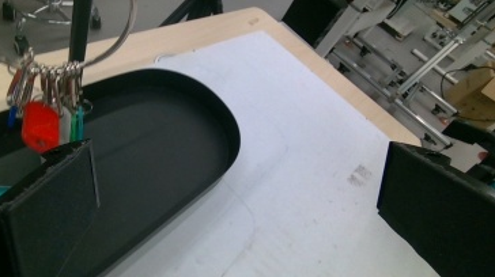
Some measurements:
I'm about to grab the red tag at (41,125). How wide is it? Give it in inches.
Looks like 0.9 in.
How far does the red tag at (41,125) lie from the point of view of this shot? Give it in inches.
7.2 in.
